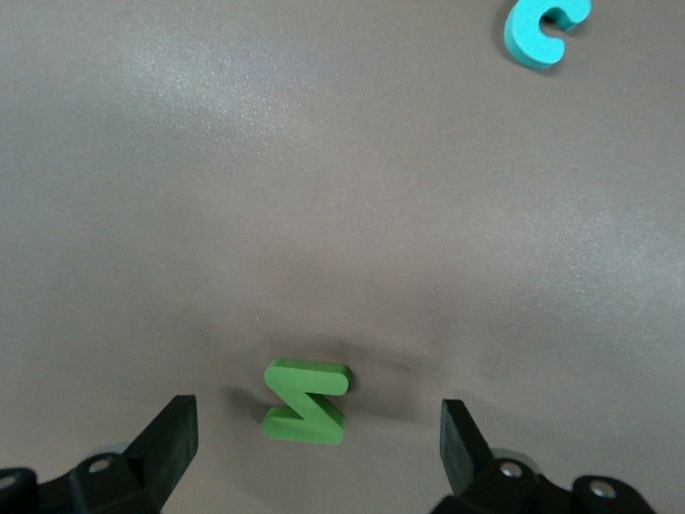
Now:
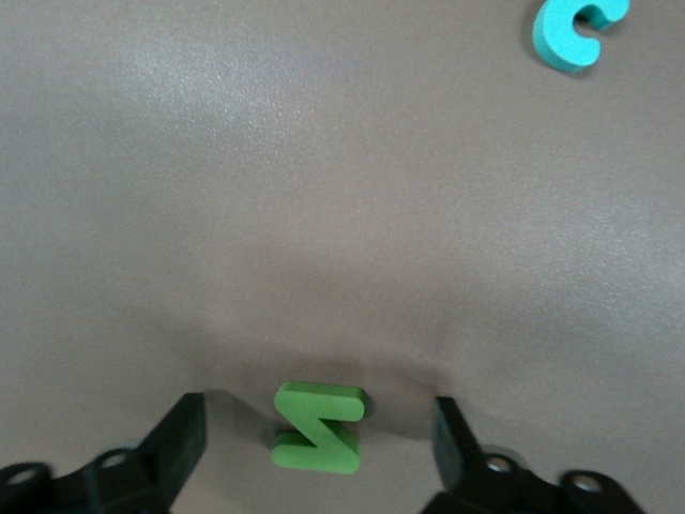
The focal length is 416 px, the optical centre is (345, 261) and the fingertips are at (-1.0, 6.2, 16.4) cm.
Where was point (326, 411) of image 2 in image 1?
[312, 385]
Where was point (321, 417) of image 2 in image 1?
[307, 391]
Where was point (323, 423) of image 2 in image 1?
[310, 397]
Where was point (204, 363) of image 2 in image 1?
[199, 342]
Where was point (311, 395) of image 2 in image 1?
[299, 371]
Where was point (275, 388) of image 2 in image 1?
[265, 364]
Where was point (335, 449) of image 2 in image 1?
[321, 421]
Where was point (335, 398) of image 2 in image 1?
[321, 374]
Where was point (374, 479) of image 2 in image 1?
[357, 450]
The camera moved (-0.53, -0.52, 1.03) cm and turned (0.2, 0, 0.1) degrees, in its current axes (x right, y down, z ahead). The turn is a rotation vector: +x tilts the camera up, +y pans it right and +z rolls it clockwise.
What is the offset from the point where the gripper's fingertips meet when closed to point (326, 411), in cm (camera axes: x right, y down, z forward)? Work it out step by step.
In image 1: (312, 385)
Lens distortion: small
With the camera's turn undone = (312, 385) rotated by (-0.2, 0, -0.1) degrees = (312, 387)
Parallax in y = 387 - 411 = -24 px
Pixels from centre = 387 - 261 = 126 px
Depth = (focal length × move down - pixels from centre × move ahead) / parallax = (416 × (-0.52) - 126 × 1.03) / (-24) = (-216.32 - 129.78) / (-24) = -346.1 / (-24) = 14.4 cm
Right of the camera = (x - centre x) × depth / focal length = (326 - 345) × 14.4 / 416 = -0.7 cm
Down from the camera = (y - centre y) × depth / focal length = (411 - 261) × 14.4 / 416 = 5.2 cm
From the fingertips = (right, down, depth) - fingertips = (-0.7, 5.2, 14.4) - (-1.0, 6.2, 16.4) = (0.3, -1.0, -2.0) cm
Between the fingers? maybe
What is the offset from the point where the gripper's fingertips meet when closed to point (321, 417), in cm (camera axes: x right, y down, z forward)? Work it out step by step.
In image 1: (307, 391)
Lens distortion: small
With the camera's turn undone = (307, 391) rotated by (-0.2, 0, -0.1) degrees = (307, 393)
Parallax in y = 393 - 417 = -24 px
Pixels from centre = 393 - 261 = 132 px
Depth = (focal length × move down - pixels from centre × move ahead) / parallax = (416 × (-0.52) - 132 × 1.03) / (-24) = (-216.32 - 135.96) / (-24) = -352.28 / (-24) = 14.7 cm
Right of the camera = (x - centre x) × depth / focal length = (321 - 345) × 14.7 / 416 = -0.8 cm
Down from the camera = (y - centre y) × depth / focal length = (417 - 261) × 14.7 / 416 = 5.5 cm
From the fingertips = (right, down, depth) - fingertips = (-0.8, 5.5, 14.7) - (-1.0, 6.2, 16.4) = (0.2, -0.7, -1.7) cm
Between the fingers? yes
